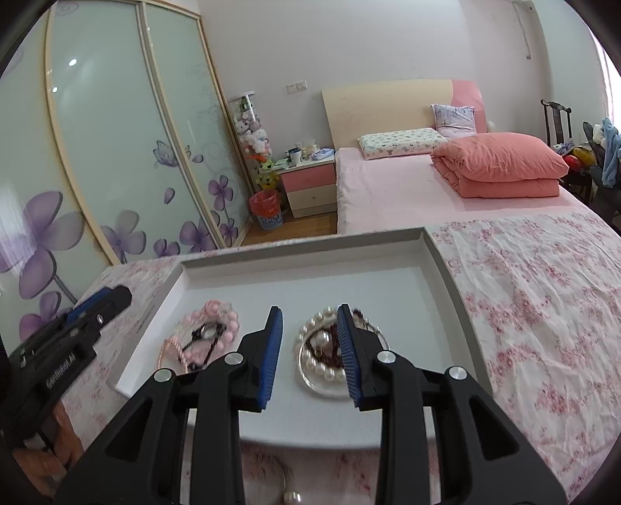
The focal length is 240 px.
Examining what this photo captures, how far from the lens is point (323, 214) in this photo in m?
2.026

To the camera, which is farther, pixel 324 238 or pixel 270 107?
pixel 270 107

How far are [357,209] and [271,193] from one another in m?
1.181

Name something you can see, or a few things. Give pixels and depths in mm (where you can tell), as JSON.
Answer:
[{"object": "floral cloth", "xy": [543, 295]}, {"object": "clear round dish", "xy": [338, 359]}, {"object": "shallow white tray", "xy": [303, 280], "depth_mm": 270}]

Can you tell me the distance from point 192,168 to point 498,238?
65.04 inches

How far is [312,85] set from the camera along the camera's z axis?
67.26 inches

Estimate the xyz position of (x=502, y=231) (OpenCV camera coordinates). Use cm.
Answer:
(26.1, -2.8, 24.8)

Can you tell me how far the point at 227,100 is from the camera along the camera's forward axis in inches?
70.73

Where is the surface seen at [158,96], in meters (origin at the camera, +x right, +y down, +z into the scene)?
(-0.955, -0.980, 1.040)

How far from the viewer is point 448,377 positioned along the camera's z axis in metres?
0.062

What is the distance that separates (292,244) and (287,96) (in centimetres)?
204.1

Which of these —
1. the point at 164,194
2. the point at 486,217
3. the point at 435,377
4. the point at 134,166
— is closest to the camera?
the point at 435,377

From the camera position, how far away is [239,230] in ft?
6.544

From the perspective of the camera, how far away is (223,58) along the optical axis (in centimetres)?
156.7

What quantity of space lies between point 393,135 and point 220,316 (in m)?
1.878

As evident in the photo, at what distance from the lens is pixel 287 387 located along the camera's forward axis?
0.551 ft

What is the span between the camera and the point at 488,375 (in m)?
0.101

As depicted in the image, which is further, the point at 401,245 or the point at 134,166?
the point at 134,166
